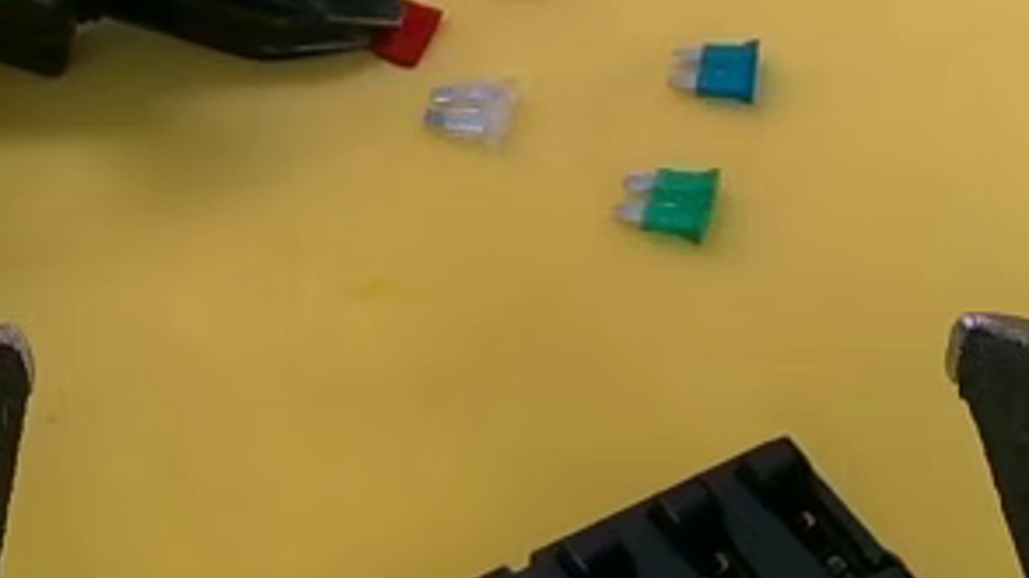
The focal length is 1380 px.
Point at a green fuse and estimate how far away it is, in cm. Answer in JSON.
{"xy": [670, 201], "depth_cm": 27.3}
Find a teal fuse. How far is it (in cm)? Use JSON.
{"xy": [715, 71], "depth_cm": 30.2}
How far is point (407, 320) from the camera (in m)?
0.260
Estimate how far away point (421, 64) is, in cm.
31.7
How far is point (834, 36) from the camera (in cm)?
31.3
